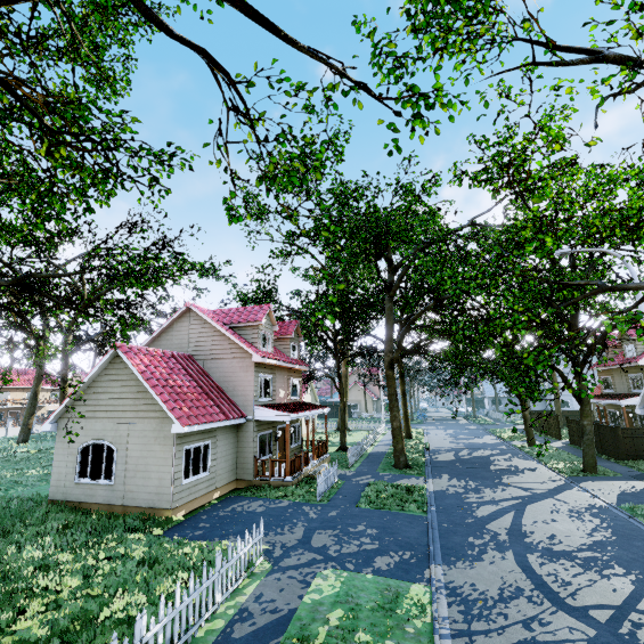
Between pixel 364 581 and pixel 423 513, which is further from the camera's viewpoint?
pixel 423 513

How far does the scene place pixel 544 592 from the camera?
898 cm

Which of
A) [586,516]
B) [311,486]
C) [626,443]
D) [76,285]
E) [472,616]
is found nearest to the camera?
[472,616]

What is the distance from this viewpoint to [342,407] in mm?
29576

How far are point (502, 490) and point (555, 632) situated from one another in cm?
1120

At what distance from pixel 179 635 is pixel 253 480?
1083 centimetres

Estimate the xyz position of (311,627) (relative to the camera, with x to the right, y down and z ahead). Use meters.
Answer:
(-0.23, 6.11, 7.48)

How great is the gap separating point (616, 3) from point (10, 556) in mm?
17059

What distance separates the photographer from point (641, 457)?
23.5m

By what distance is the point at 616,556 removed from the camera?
1086cm

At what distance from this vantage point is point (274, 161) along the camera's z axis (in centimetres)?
688

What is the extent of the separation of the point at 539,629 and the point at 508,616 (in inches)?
23.2

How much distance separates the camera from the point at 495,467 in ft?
75.8

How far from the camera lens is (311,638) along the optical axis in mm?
7157

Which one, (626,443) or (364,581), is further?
(626,443)

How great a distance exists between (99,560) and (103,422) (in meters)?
6.16

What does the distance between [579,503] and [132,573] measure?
663 inches

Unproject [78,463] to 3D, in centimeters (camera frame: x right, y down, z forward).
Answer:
(-1008, 582, 1471)

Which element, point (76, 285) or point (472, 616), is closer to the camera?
point (472, 616)

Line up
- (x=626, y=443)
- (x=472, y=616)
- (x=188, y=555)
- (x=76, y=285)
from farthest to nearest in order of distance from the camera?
(x=76, y=285), (x=626, y=443), (x=188, y=555), (x=472, y=616)

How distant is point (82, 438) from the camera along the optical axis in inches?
587

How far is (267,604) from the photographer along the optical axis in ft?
26.9

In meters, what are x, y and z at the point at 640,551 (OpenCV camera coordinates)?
(9.18, 6.64, 11.25)
